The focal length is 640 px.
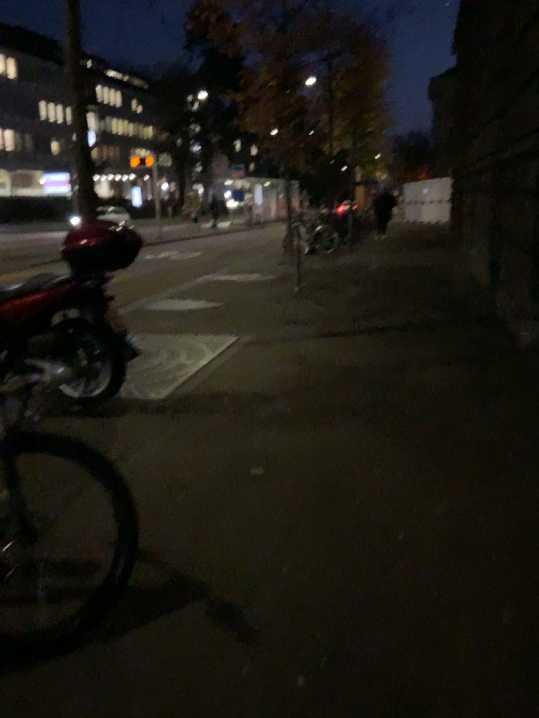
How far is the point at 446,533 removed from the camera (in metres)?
2.54

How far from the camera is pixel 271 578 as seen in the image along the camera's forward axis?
7.51 feet

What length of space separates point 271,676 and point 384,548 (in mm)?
784

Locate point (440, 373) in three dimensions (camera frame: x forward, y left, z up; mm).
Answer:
(4764, -1276, -110)

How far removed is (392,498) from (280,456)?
28.2 inches

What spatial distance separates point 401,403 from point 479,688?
8.01ft

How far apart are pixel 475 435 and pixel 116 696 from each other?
241 cm

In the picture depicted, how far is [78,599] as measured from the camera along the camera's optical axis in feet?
6.77

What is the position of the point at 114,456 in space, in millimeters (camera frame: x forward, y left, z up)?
(3464, 846, -532)

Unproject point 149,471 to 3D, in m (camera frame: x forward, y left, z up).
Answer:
(3.24, 0.61, -0.57)

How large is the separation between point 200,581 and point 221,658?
41 centimetres

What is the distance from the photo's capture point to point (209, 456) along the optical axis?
3392 mm

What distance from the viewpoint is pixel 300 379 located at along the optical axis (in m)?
4.74

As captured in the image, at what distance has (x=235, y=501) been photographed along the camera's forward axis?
288 centimetres

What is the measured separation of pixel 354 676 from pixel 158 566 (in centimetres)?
86

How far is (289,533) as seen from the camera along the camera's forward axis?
2.59 metres

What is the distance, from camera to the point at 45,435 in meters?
2.26

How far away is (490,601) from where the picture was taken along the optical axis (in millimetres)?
2123
